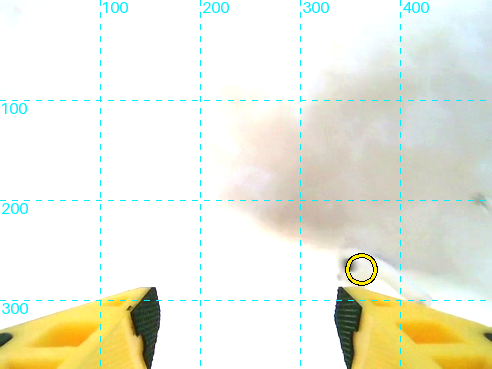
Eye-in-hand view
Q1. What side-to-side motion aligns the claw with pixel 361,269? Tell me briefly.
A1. Measured left/right from the fingertips, pixel 361,269 sits 0.04 meters right.

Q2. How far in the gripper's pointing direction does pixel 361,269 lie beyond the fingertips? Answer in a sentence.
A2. Moving straight along its axis, the tool tip reaches the level of pixel 361,269 after 0.02 meters.

